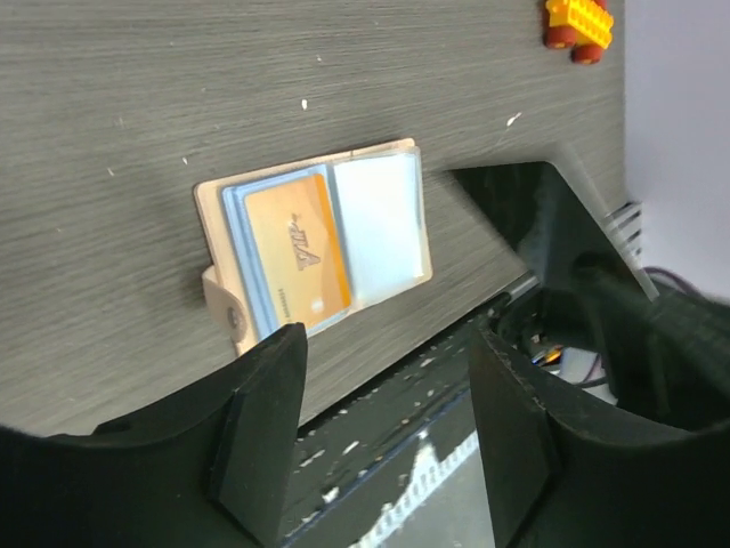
the surface at [123, 144] vs the surface at [526, 145] farther: surface at [526, 145]
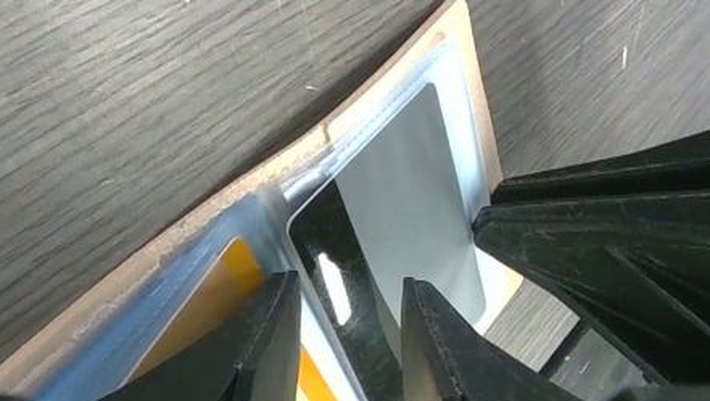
the surface at [351, 390] vs the surface at [68, 63] farther: surface at [351, 390]
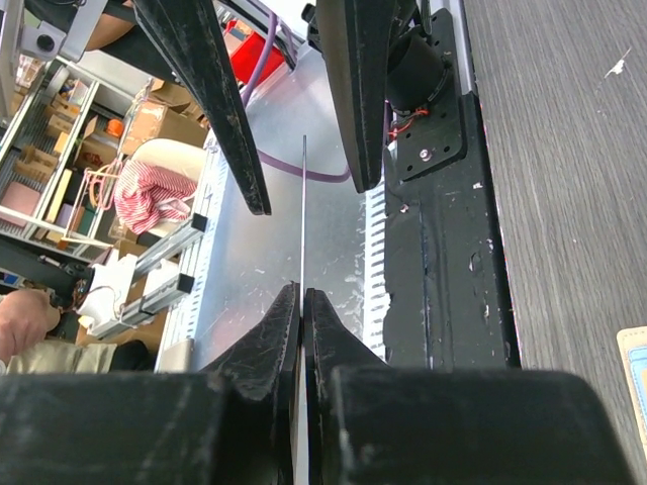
the surface at [639, 173] vs the surface at [477, 152] farther: surface at [477, 152]
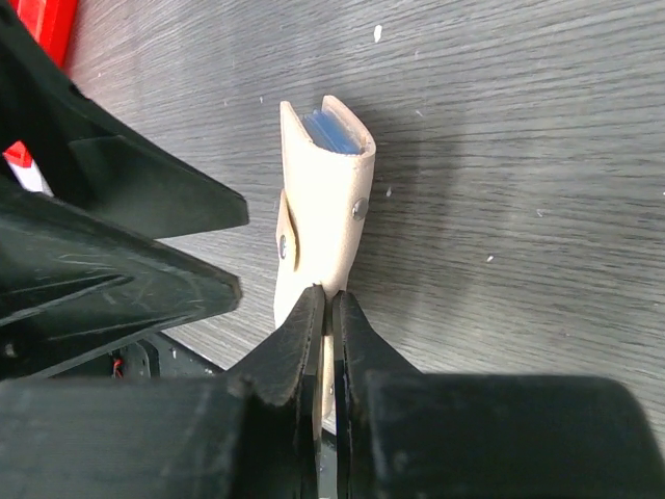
the surface at [424, 69] vs the surface at [306, 310] farther: surface at [424, 69]
